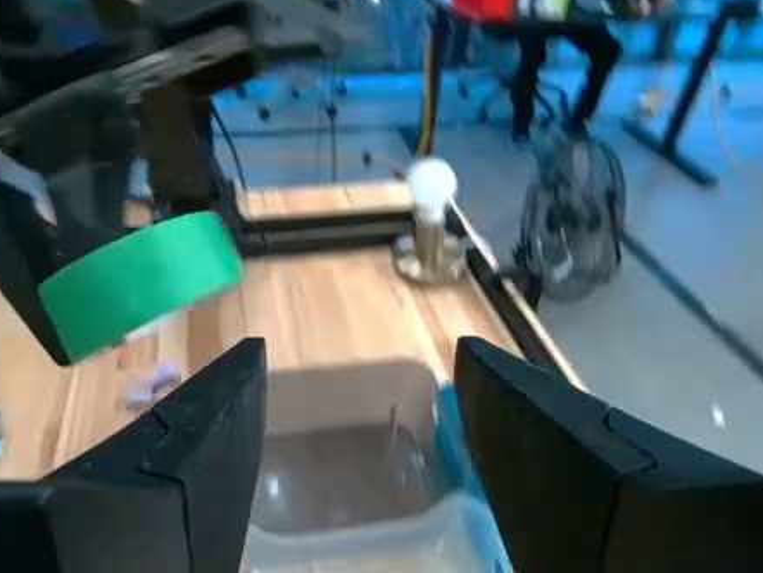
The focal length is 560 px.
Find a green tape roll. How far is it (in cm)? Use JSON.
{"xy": [170, 264], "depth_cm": 16.5}
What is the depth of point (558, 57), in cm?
349.8
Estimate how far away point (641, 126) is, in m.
3.331
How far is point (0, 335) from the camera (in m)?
0.638
